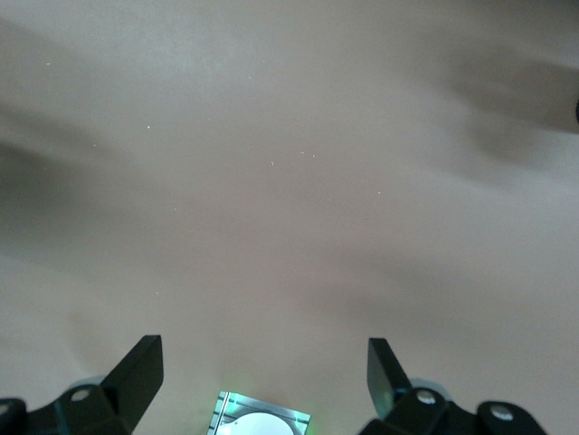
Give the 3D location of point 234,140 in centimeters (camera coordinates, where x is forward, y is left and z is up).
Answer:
(60.0, 9.8, 13.5)

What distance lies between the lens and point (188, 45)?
0.566 metres

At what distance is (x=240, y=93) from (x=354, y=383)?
59.9cm

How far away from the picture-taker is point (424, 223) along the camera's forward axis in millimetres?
627

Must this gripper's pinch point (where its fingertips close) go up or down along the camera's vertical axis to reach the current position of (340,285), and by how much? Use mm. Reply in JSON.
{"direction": "down", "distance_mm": 66}

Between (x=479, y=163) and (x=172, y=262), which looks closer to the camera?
(x=479, y=163)

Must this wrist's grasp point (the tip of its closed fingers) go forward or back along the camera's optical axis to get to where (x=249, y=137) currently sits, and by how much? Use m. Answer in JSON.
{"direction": "forward", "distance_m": 0.435}

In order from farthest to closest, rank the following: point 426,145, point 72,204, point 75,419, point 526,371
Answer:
point 526,371, point 72,204, point 426,145, point 75,419

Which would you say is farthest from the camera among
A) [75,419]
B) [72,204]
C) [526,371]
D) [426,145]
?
[526,371]

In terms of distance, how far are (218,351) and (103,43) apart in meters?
0.590

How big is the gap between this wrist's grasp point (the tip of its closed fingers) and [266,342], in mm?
562

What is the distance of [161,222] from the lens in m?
0.639

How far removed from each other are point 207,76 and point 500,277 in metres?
0.635

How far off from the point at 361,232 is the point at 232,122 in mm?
297

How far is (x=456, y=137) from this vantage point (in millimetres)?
589

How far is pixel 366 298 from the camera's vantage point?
66.5 cm

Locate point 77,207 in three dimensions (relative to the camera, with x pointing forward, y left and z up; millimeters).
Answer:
(636, 393, 22)

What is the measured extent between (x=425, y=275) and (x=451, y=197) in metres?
0.153

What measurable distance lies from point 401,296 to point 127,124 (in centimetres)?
58.3

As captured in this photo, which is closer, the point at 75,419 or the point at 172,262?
the point at 75,419

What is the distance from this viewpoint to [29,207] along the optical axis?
2.096 ft

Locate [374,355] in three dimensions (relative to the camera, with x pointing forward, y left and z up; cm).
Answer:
(13.4, -3.2, -5.3)

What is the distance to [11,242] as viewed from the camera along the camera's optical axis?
657 mm

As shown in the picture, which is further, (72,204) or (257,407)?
(257,407)

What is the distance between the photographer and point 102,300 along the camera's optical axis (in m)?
0.681

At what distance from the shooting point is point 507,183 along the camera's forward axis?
0.606m

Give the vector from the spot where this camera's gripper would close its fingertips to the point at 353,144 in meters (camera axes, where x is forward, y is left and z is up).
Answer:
(0.433, -0.116, 0.186)
